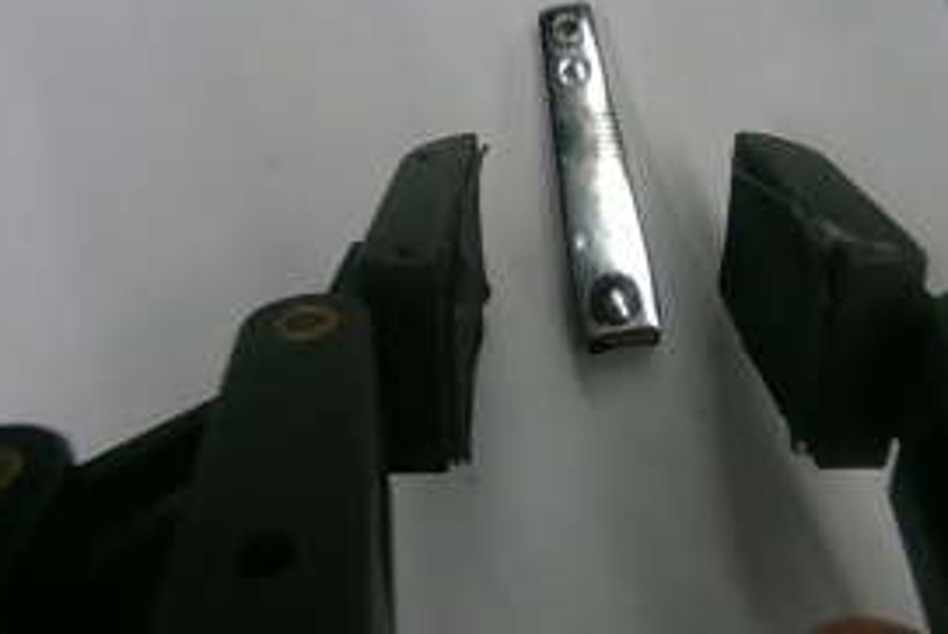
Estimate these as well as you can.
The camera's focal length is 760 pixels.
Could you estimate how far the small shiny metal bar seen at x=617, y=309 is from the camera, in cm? It's roughly 11.0 cm from the lens.
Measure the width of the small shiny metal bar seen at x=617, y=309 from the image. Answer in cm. Close to 1.0 cm.
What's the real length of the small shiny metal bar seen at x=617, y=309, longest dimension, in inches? It's about 2.2 in long.
